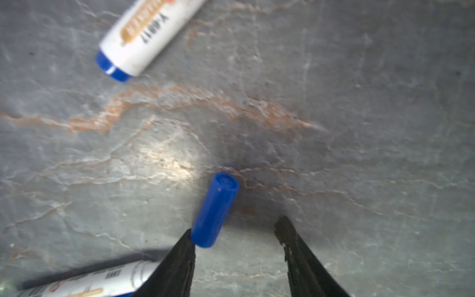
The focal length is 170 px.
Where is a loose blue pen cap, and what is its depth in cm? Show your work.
Location: (214, 209)
Edge pixels: (202, 205), (226, 216)
Apparent span = sqrt((226 - 202)^2 + (216 - 205)^2) = 26 px
Physical span: about 1.3 cm
Distance from the camera = focal length * physical span / apparent span = 170 * 1.3 / 26 = 8.5 cm
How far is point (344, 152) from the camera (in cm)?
8.1
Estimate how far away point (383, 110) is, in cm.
7.5
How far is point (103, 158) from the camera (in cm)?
8.5
